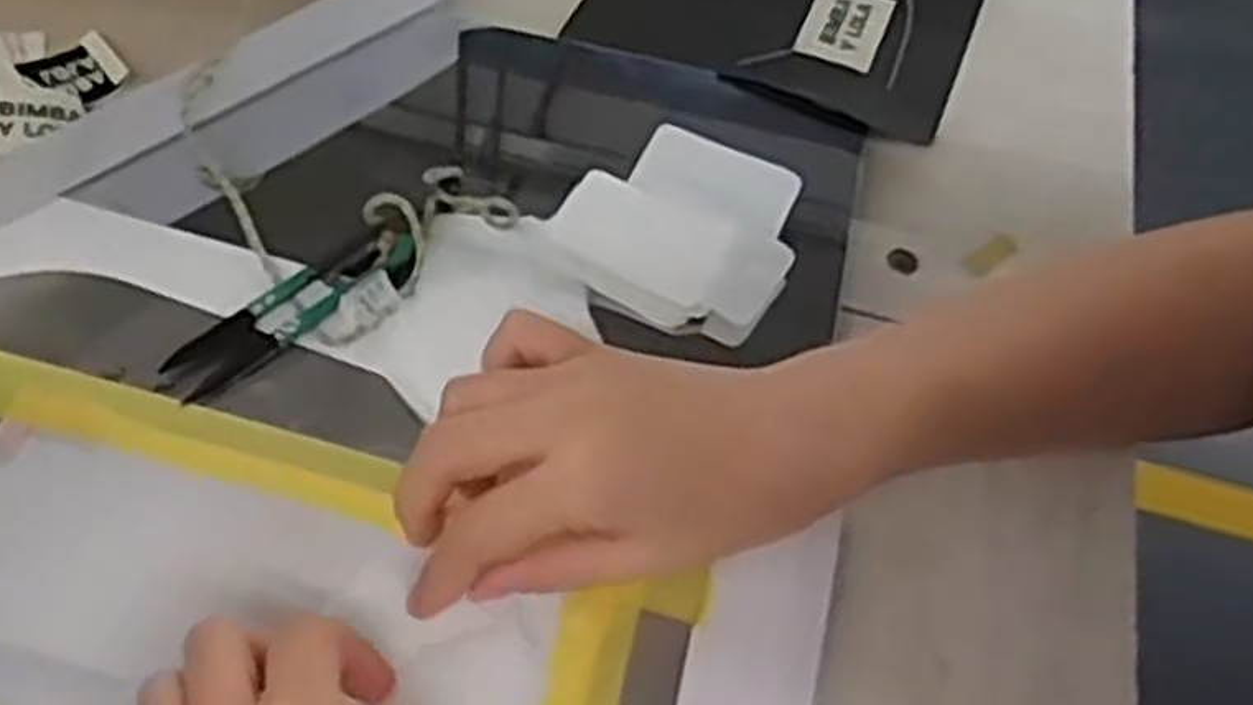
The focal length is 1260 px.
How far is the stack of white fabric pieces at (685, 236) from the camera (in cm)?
48.9
